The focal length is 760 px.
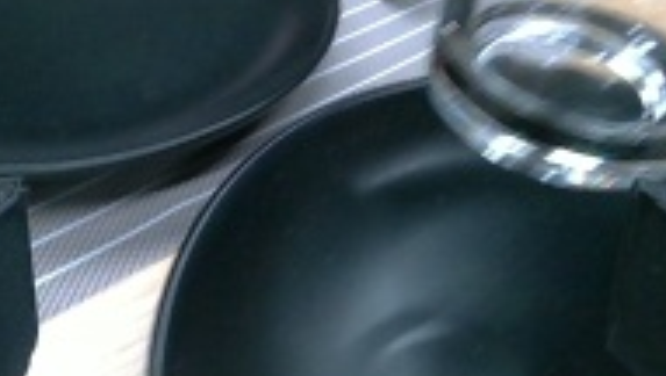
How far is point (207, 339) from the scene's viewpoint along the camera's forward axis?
158mm

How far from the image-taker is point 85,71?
251 millimetres

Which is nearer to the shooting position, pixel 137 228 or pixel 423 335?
pixel 423 335

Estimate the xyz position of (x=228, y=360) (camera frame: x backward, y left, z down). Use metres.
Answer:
(-0.160, 0.023, 0.037)

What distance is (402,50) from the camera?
305 millimetres

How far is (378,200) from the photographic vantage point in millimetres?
210

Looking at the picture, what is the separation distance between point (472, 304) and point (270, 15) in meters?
0.14

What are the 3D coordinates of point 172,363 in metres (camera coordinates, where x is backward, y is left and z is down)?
(-0.147, 0.032, 0.035)

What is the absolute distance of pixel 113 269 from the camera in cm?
20.5

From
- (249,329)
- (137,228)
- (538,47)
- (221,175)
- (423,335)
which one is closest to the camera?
(538,47)

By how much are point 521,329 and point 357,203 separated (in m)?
0.05

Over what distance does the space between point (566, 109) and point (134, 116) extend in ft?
0.47

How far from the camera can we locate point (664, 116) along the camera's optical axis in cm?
13.9

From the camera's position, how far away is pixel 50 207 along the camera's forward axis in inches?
8.55

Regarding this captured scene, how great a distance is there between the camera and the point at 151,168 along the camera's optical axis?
235mm

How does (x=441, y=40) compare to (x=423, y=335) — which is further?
(x=423, y=335)

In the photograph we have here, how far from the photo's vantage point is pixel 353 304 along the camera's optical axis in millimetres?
193

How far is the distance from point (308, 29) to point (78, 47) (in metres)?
0.08

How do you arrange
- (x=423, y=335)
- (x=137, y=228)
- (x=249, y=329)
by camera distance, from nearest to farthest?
(x=249, y=329), (x=423, y=335), (x=137, y=228)

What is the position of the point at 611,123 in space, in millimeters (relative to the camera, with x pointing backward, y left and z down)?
(-140, -49, -12)

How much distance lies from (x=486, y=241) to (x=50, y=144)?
0.13 m

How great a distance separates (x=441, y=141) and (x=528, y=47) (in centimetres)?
8.3
